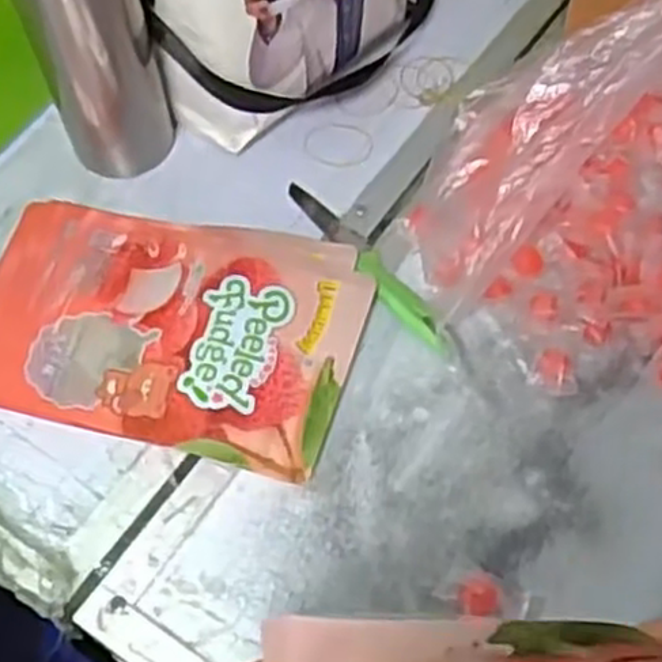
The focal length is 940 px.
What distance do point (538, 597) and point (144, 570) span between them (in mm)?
233

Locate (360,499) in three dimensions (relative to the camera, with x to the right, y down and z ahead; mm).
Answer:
(19, 104, 580)

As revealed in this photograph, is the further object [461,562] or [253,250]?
[253,250]

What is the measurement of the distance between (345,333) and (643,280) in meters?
0.196

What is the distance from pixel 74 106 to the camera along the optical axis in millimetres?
667

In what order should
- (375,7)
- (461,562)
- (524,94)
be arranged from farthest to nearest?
(375,7)
(524,94)
(461,562)

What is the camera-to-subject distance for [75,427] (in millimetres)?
608

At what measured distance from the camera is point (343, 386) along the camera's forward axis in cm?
60.7

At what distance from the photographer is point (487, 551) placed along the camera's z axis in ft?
1.828

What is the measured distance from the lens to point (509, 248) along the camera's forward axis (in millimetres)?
587

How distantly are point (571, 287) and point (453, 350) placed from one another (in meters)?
0.092

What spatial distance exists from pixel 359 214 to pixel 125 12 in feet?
0.685

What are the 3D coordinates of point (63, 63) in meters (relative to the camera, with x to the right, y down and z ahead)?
(-0.177, -0.177, 0.629)

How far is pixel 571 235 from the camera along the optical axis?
66.2 cm

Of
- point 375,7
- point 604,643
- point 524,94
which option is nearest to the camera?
point 604,643

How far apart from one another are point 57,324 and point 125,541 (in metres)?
0.162

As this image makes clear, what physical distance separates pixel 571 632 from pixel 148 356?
37.1cm

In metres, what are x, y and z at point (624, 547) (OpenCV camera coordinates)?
(0.175, 0.129, 0.555)

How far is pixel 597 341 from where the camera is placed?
0.617 m

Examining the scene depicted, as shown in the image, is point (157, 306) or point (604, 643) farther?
point (157, 306)

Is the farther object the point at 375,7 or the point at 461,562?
the point at 375,7

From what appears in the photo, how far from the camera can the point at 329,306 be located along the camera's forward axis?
631 millimetres

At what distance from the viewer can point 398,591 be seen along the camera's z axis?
1.787 feet
